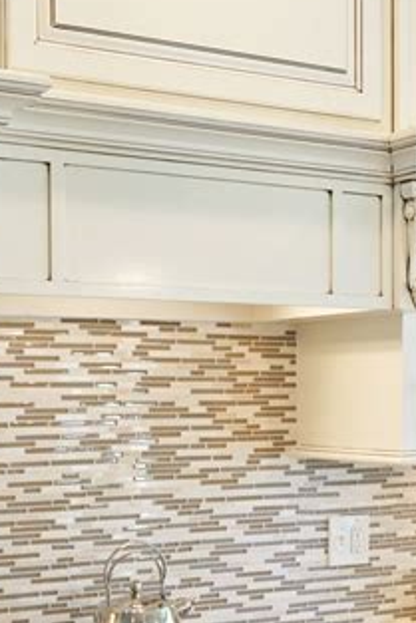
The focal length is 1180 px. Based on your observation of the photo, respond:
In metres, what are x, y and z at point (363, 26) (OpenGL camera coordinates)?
(0.32, 0.58, -2.51)

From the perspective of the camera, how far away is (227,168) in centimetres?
230

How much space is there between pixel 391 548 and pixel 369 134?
3.51ft

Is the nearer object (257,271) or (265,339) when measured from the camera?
(257,271)

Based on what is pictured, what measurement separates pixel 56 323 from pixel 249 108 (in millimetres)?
584

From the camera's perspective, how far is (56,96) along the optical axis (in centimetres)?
206

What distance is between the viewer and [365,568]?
2885mm

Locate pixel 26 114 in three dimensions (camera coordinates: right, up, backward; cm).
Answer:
(-31, 34, -206)

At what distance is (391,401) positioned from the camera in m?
2.58

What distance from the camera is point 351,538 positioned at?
2846 millimetres

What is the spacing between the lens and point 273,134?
2306mm

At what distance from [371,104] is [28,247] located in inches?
33.5

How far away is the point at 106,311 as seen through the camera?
2471mm

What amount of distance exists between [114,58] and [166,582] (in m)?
1.12

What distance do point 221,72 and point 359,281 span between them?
0.51 meters

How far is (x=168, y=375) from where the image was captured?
260 cm

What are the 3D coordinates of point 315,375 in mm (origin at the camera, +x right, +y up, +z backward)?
(250, -150, -2754)

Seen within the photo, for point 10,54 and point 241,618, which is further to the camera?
point 241,618

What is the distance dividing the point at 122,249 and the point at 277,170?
15.4 inches

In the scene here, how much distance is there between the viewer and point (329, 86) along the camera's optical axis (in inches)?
96.6
